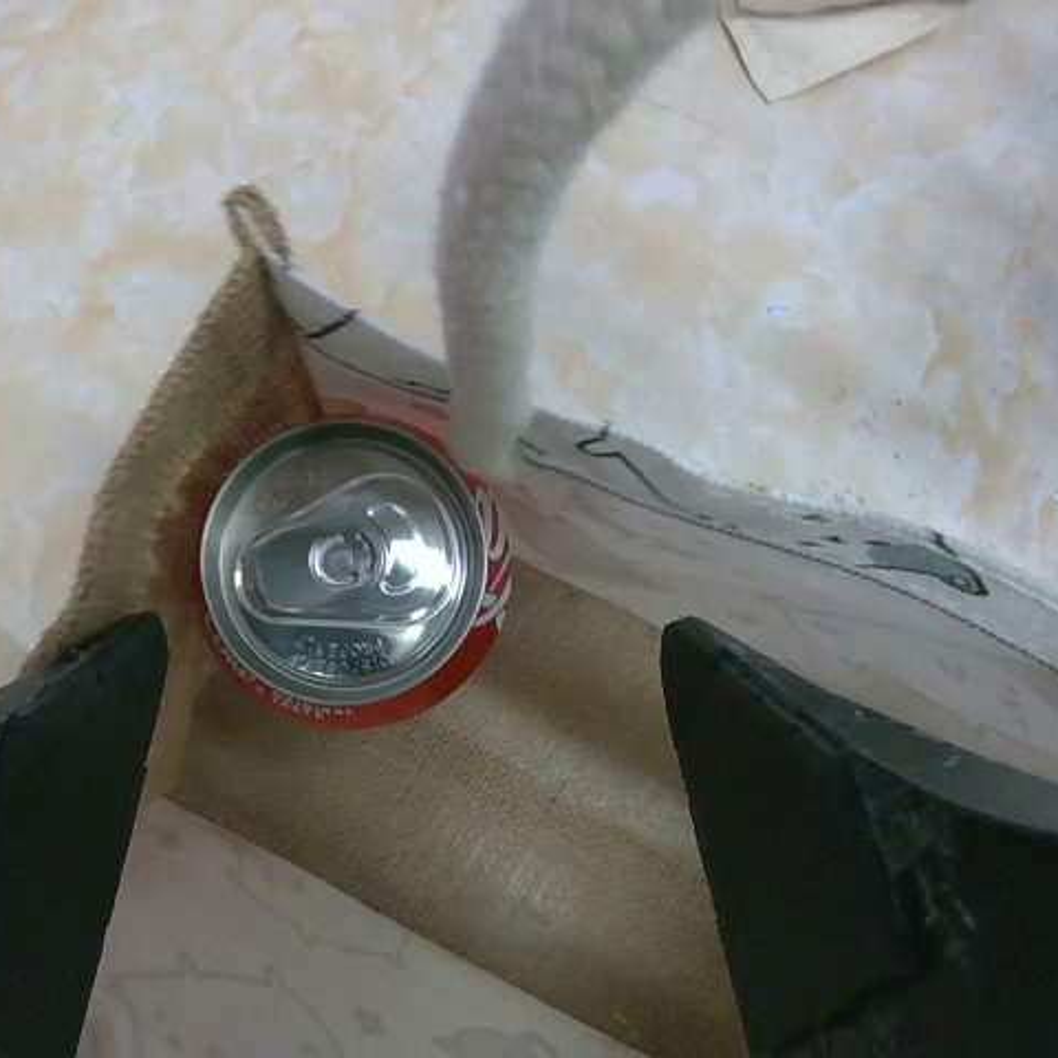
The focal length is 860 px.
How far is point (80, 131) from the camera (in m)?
0.30
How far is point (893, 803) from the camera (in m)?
0.08
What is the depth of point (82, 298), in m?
0.29
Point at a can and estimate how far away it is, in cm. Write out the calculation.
Position in the image: (355, 552)
Opposite edges: (201, 574), (510, 574)
Size in the image = 510 - 201 = 309 px
True size: about 5.7 cm
Distance from the camera = focal length * true size / size in the image = 860 * 5.7 / 309 = 15.9 cm
